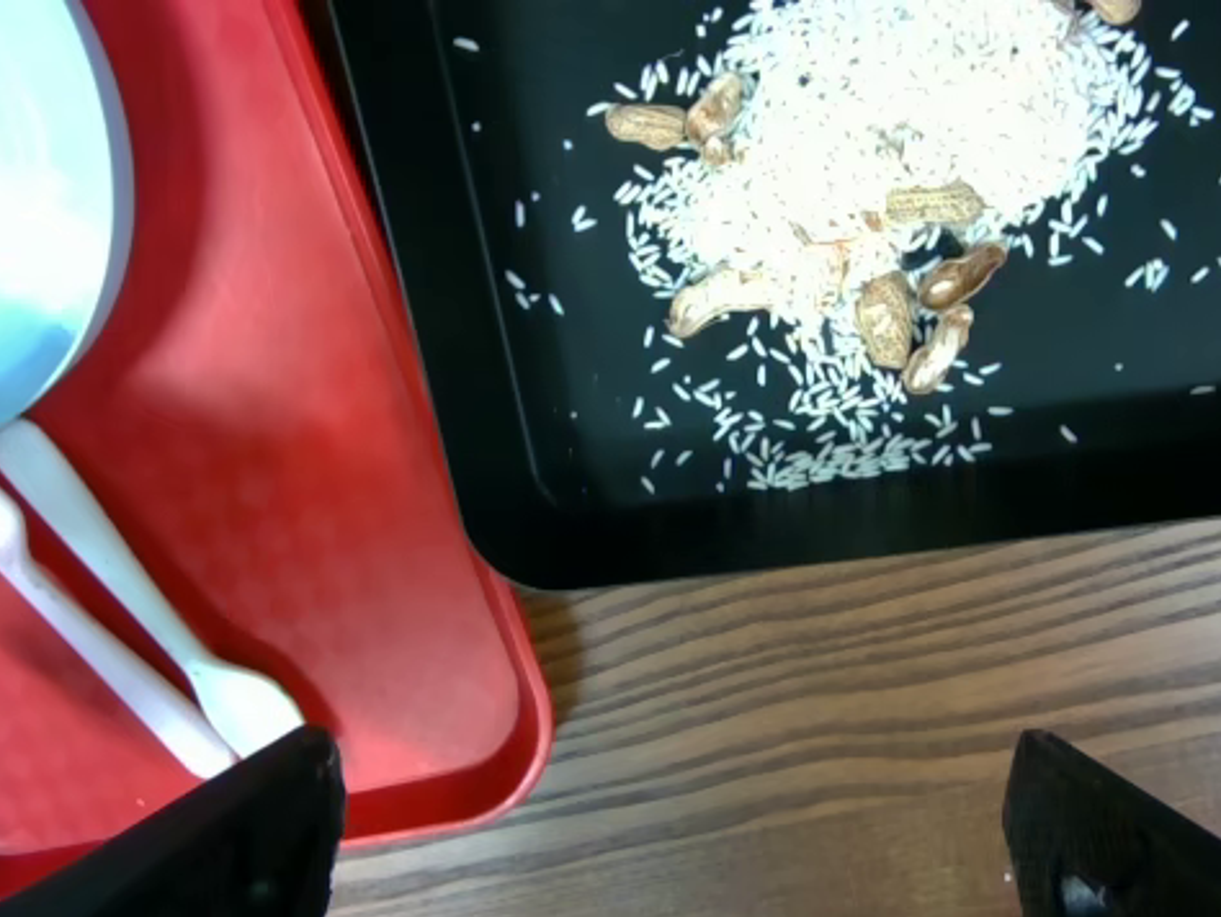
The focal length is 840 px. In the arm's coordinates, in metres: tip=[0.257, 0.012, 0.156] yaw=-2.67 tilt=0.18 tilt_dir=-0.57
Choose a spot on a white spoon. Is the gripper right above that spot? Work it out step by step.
White spoon: pixel (248, 707)
Going straight down, the gripper lands at: (726, 433)
Offset right in the picture ≈ -0.165 m
Offset up in the picture ≈ -0.102 m
Picture right, in the arm's axes = (cos(yaw), sin(yaw)) = (cos(-2.67), sin(-2.67)) = (-0.891, -0.454)
Picture up, in the arm's axes = (-sin(yaw), cos(yaw)) = (0.454, -0.891)
Move = offset right × picture right + offset up × picture up = -0.165 × (-0.891, -0.454) + (-0.102) × (0.454, -0.891) = (0.101, 0.166) m
New position = tip + move = (0.257, 0.012) + (0.101, 0.166) = (0.358, 0.178) m
Length of the move = √(0.101² + 0.166²) = 0.194 m
Lined up (within 0.02 m)? 0.194 ≥ 0.02, so no
